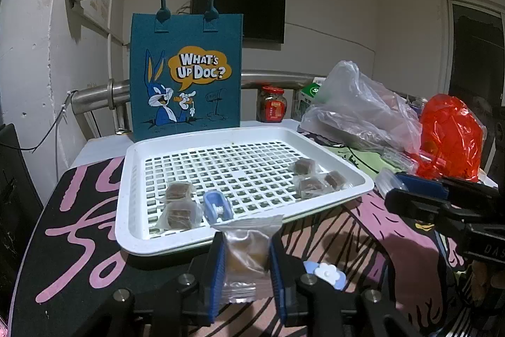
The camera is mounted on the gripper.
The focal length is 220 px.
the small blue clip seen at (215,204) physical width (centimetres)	2.7
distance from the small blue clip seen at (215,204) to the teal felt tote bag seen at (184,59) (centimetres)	37.0
